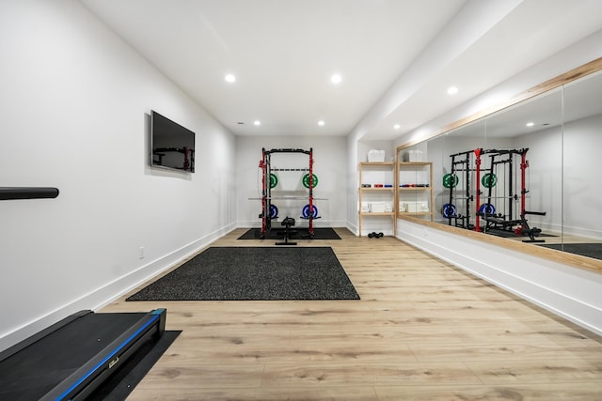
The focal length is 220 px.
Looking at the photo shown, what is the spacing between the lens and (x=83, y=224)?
1.91 metres

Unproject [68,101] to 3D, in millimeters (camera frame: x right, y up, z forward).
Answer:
(-1909, 810, 1796)

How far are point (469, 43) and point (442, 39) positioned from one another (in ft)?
1.43

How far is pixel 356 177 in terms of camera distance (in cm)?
545

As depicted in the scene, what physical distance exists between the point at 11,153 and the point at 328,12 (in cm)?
267

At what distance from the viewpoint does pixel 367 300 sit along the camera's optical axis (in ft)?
7.09

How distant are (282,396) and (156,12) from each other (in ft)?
10.4

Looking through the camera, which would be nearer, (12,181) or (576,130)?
(12,181)

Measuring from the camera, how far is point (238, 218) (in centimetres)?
657

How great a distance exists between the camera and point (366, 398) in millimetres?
1147

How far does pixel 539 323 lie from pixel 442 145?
2712 mm

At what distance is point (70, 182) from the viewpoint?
1.81 meters

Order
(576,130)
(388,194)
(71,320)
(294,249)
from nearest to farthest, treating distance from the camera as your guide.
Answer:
(71,320) < (576,130) < (294,249) < (388,194)

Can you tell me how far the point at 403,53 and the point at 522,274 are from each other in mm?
2755

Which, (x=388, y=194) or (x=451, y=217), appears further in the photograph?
(x=388, y=194)

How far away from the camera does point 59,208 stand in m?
1.74

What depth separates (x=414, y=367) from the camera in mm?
1352

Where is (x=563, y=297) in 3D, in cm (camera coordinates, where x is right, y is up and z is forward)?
(226, -83, 188)

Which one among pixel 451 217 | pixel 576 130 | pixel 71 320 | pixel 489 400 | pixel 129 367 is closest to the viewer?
pixel 489 400

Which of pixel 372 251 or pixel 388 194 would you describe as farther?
pixel 388 194

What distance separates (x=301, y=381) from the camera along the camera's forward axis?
4.10ft

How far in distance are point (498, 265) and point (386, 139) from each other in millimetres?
3684

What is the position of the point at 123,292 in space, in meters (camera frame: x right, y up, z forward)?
(-1.86, -0.97, 2.30)
